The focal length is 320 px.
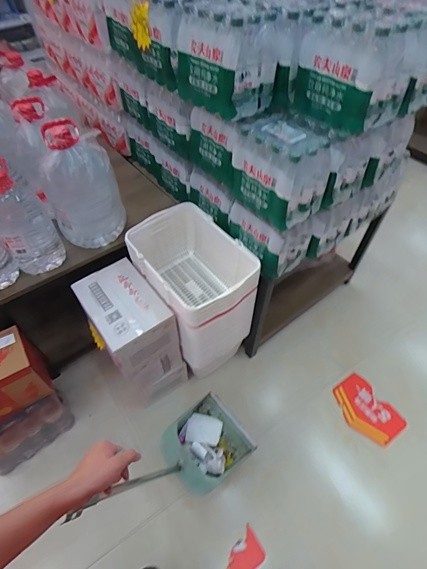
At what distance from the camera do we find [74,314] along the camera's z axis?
125.2 centimetres

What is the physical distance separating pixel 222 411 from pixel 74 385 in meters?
0.665

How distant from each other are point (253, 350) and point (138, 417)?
1.875ft

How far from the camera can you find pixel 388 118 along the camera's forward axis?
86.5cm

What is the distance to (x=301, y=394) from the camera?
4.497 ft

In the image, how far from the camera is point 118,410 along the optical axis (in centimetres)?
137.0

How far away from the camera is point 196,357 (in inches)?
48.35

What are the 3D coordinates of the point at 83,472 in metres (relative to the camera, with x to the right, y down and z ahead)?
(-0.185, 0.268, 0.460)

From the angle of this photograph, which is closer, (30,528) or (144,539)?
(30,528)

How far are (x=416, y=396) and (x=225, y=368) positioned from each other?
0.854 m

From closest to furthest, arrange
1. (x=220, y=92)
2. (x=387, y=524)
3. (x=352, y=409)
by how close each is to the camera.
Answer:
(x=220, y=92), (x=387, y=524), (x=352, y=409)

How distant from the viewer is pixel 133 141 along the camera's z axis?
1415 mm

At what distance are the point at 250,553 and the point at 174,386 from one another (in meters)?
0.629

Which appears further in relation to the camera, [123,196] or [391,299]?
[391,299]

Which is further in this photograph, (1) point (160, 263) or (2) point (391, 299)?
(2) point (391, 299)

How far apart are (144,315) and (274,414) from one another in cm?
71.0

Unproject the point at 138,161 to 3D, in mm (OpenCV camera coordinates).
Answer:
(-338, -555, 1461)

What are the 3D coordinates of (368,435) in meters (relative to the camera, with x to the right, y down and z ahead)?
(0.612, 0.596, 1.275)

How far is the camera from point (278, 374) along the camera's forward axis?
1.415m

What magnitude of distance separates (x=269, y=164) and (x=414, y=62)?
1.331ft

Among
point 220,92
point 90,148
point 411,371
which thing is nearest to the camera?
point 220,92

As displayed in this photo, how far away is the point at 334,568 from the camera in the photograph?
109.6cm

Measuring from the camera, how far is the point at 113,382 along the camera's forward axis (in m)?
1.410
